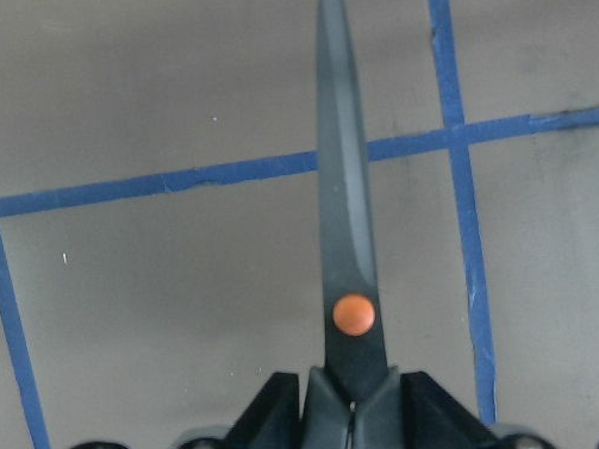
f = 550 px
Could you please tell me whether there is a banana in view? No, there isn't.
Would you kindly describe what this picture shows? A long, dark grey strip with an orange dot extends from dark gripper parts at the bottom edge, above a grey surface marked with blue lines.
Is it the surface at [113, 444] or the surface at [592, 325] that's closer to the camera? surface at [113, 444]
Estimate how far from the lens the surface at [465, 156] is. (in inches) A rough figure will do. 11
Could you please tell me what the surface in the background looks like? Grey with blue lines
From this vantage point, how far off is the surface at [54, 359], in inches? A rough figure will do. 11
From where this photo was taken, how far away is the point at pixel [347, 218], in inches? A rough figure will do. 5
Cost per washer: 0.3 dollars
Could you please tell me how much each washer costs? Each washer costs 0.3 dollars.
